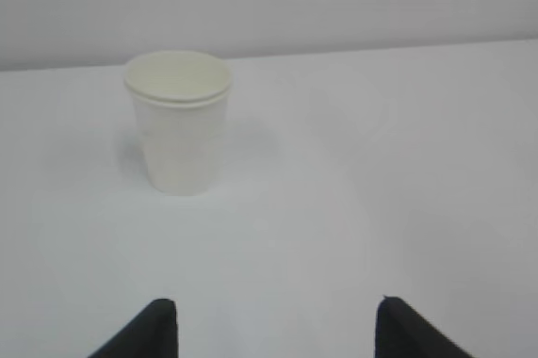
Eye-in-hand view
| max dimension of the cup | 0.101 m |
| width across the cup | 0.058 m |
| camera depth of the cup | 0.292 m |
